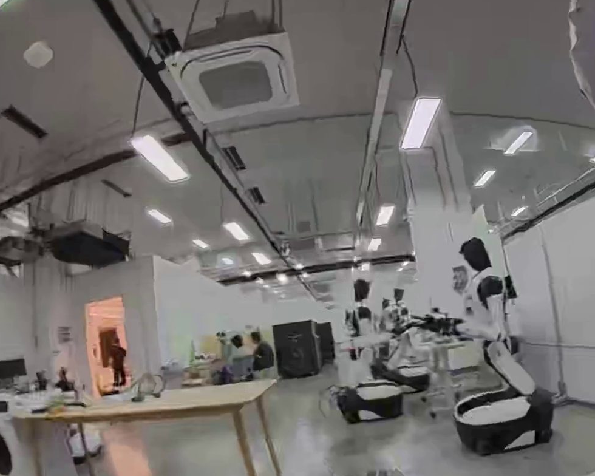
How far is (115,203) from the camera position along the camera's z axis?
8.340 meters

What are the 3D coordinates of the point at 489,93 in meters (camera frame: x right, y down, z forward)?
(3.445, -3.018, 5.710)

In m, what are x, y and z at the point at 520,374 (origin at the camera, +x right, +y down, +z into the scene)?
(1.540, 0.905, 1.903)

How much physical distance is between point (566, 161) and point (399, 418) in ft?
25.711

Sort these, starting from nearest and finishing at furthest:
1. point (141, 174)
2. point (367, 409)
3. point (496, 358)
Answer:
point (496, 358)
point (367, 409)
point (141, 174)

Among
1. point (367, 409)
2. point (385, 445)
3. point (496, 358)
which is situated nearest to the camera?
point (496, 358)

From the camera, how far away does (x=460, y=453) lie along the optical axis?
189.3 cm

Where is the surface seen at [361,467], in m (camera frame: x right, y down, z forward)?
(0.410, 1.648, 2.081)

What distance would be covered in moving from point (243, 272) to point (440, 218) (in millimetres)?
5317

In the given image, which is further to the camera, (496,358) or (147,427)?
(147,427)

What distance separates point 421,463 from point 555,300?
199.2 centimetres

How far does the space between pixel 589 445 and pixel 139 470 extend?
378.1 centimetres

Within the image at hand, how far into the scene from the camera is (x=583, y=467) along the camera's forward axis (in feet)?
3.731

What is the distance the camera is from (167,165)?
14.856ft

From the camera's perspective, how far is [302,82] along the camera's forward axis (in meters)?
5.727

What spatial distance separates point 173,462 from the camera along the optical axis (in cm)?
280.5

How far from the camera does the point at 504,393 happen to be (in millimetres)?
1980

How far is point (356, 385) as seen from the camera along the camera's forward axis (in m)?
3.428

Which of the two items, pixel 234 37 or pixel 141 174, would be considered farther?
pixel 141 174

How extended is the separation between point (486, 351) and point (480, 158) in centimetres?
662.2

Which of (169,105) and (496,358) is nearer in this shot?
(496,358)

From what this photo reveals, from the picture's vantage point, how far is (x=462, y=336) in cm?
195.0

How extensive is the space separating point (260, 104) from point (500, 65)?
4.366 m
